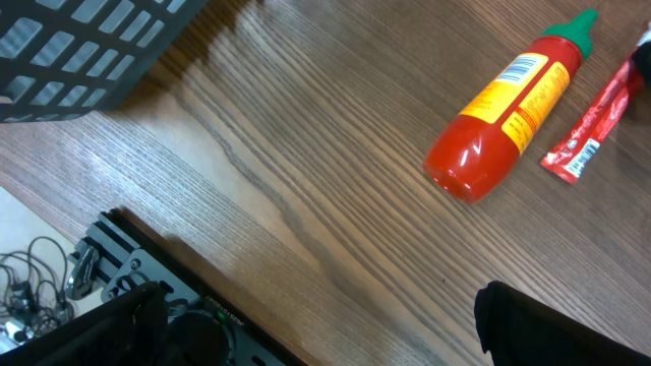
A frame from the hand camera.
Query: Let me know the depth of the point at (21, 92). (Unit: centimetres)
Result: 19.7 cm
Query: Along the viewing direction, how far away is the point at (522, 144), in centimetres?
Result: 25.5 cm
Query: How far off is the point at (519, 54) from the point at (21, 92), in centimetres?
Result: 37.6 cm
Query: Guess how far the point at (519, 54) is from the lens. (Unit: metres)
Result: 0.295 m
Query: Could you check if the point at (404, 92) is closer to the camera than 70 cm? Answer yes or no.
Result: yes
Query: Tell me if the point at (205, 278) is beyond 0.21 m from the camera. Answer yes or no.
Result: yes
